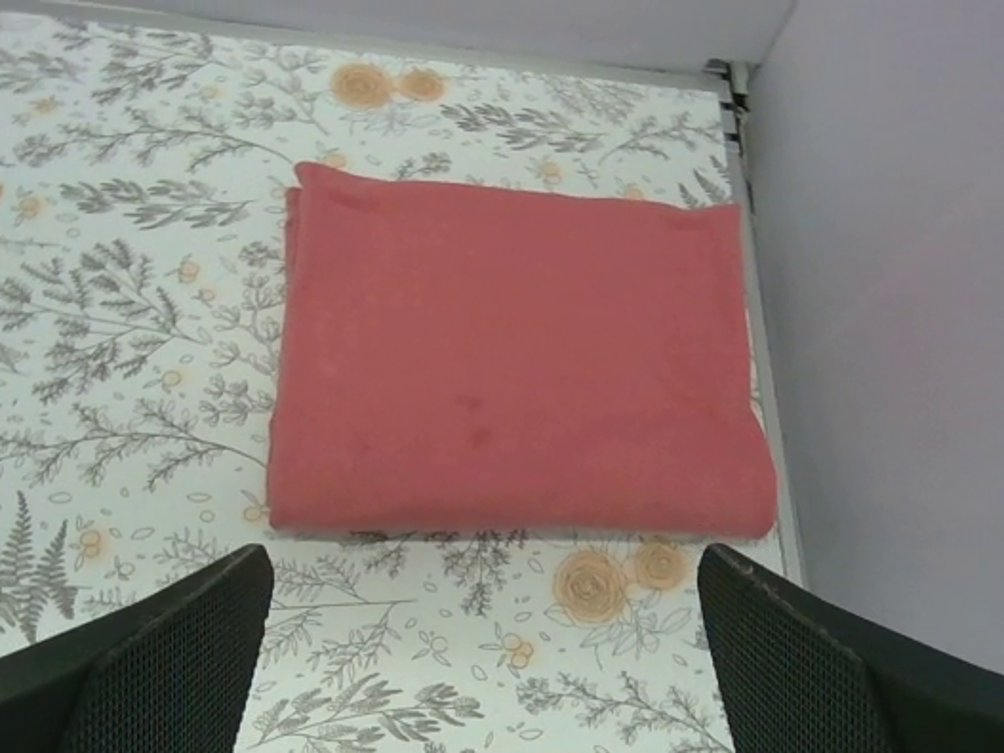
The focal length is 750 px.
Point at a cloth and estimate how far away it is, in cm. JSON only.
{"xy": [509, 357], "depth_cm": 40.3}
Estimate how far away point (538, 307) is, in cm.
41.8
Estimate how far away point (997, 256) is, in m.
0.327
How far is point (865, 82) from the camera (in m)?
0.424
